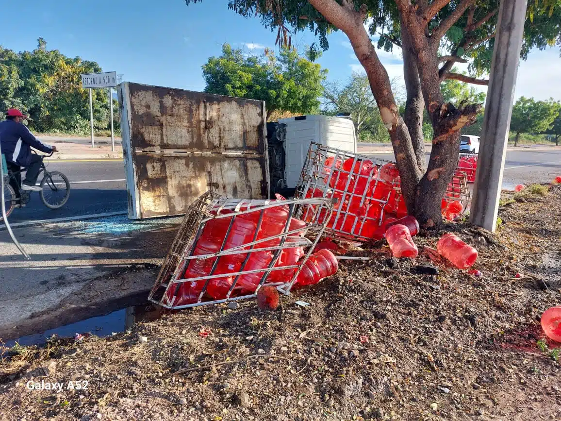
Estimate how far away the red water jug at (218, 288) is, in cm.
346.5
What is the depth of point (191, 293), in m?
3.465
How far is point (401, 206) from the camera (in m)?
6.020
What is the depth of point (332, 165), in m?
5.496
